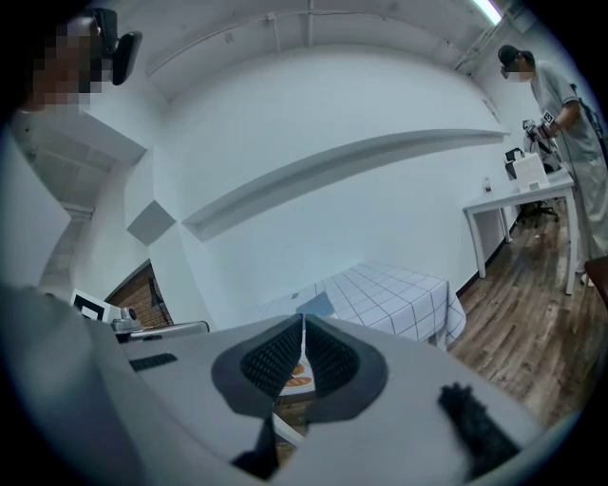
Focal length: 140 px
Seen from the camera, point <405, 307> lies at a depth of thirty-one centimetres.
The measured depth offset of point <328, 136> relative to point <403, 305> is forty-three centimetres.
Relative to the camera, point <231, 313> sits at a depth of eighty-nine centimetres.
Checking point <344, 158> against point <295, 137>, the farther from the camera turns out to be point <344, 158>.
